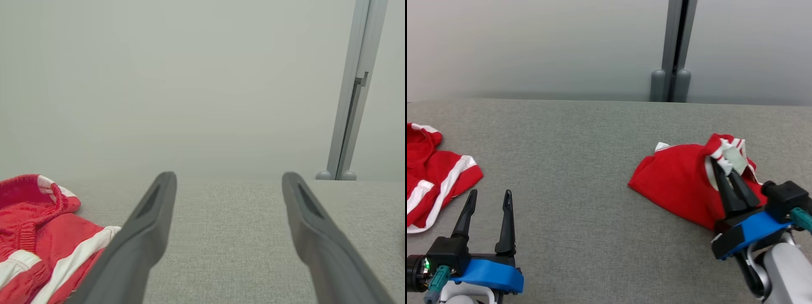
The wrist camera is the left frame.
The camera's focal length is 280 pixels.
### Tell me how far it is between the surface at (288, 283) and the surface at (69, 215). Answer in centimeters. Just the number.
23.9

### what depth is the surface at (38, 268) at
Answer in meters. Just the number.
0.232

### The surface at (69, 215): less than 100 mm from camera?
no

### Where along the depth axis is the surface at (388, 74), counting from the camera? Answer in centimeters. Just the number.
59.8

